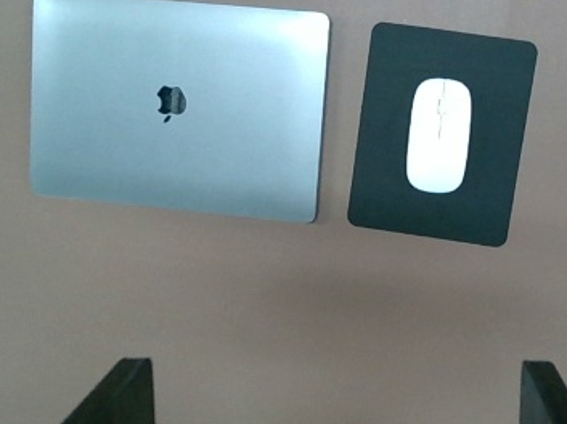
Q1. Counting whichever dimension is longest, which is bigger, the white mouse near (442, 101) or the silver laptop near (171, 105)?
A1. The silver laptop.

Q2. i wonder if the white mouse near (442, 101) is wider than 3 centimetres
Yes or no?
A2. Yes.

Q3. What's the actual width across the silver laptop near (171, 105) (centimetres)?
A3. ~20.8 centimetres.

